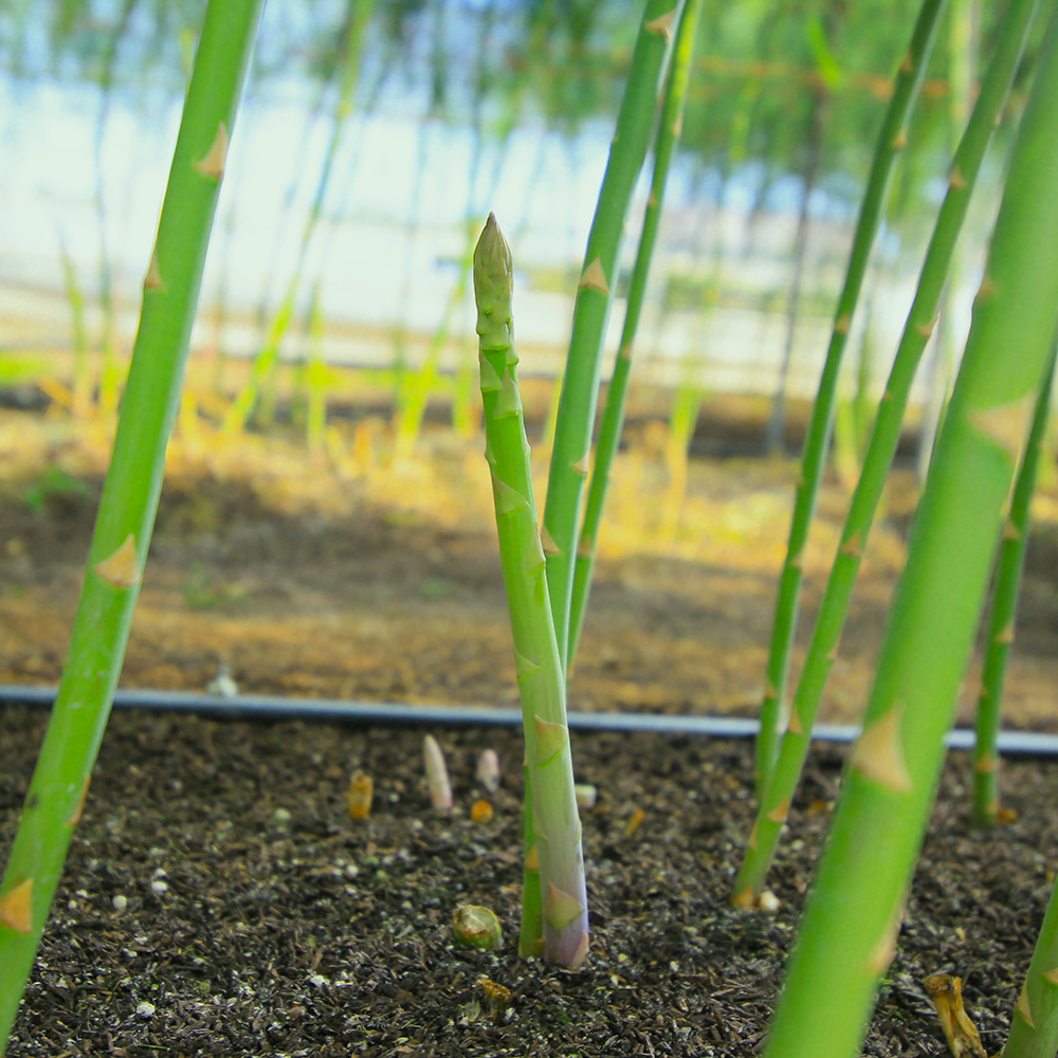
**Can you measure the small asparagus sprout @ (x=532, y=633) to the surface at (x=597, y=267)?
a. 0.03 m
b. 0.06 m
c. 0.11 m**
c. 0.11 m

**Compute the depth of the surface at (x=980, y=553) in camera coordinates.
a. 0.14 m
b. 0.30 m
c. 0.61 m
d. 1.26 m**
b. 0.30 m

**If you measured straight from the surface at (x=149, y=895) to the surface at (x=980, y=553) with a ruler, what would you get?
a. 1.22 m
b. 0.80 m
c. 0.34 m
d. 0.52 m**
c. 0.34 m

**Give me the depth of the small asparagus sprout @ (x=532, y=633).
a. 0.20 m
b. 0.40 m
c. 0.81 m
d. 1.64 m**
b. 0.40 m

**Depth estimate for the surface at (x=891, y=875), please.
a. 0.30 m
b. 0.06 m
c. 0.14 m**
a. 0.30 m

**How far into the scene is the surface at (x=597, y=267), counting from the camera?
a. 0.05 m
b. 0.11 m
c. 0.42 m
d. 0.21 m**
c. 0.42 m

**Please verify whether the lens is less than 0.21 m from the surface at (x=149, y=895).
a. Yes
b. No**
b. No

